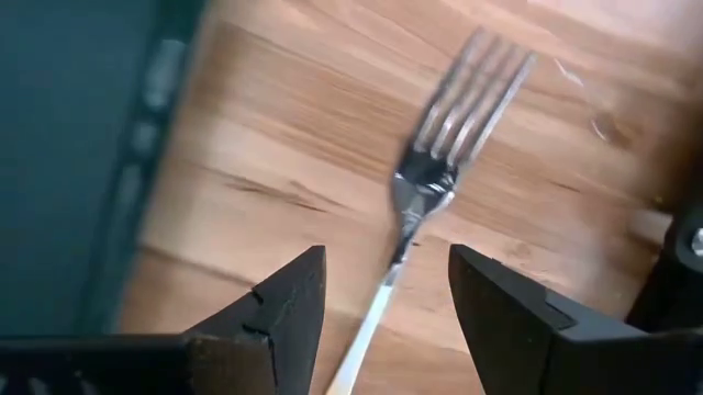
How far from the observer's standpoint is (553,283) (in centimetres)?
15.2

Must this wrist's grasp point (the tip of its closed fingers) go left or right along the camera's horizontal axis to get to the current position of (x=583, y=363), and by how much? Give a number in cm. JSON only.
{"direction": "right", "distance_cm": 2.3}

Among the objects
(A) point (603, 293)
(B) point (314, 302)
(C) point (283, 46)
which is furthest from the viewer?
(A) point (603, 293)

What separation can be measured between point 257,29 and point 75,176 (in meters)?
0.09

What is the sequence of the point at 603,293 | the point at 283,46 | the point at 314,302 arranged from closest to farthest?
the point at 314,302 < the point at 283,46 < the point at 603,293

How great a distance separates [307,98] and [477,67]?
6.4 centimetres

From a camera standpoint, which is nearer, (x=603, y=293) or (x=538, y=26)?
(x=538, y=26)

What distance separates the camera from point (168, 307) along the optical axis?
140 millimetres

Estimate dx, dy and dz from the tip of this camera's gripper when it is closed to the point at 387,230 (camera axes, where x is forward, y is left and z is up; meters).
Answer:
(0.033, -0.001, 0.005)

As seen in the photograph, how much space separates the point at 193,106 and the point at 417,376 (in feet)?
0.47

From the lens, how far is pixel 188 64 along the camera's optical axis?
0.12 meters

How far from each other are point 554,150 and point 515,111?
2.3 cm

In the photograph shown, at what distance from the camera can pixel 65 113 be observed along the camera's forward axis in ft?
0.40

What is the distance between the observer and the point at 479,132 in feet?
0.45

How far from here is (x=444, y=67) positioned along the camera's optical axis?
13.1 centimetres

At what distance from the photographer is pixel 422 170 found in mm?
138

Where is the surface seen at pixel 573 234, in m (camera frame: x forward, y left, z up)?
(0.148, -0.090, -0.015)

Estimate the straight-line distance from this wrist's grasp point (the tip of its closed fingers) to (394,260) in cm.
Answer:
3.6

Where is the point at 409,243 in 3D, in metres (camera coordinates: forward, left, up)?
(0.143, -0.020, -0.018)

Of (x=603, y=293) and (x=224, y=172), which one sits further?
(x=603, y=293)

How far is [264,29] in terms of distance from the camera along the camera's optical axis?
0.12 m

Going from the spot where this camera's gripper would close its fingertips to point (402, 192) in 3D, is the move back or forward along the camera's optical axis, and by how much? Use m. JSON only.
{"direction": "forward", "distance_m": 0.030}

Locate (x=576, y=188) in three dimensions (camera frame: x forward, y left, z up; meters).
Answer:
(0.144, -0.089, 0.004)

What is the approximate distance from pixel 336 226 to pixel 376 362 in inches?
2.49

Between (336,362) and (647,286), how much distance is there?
0.14 meters

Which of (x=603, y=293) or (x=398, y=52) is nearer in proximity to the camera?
(x=398, y=52)

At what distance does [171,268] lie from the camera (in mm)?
137
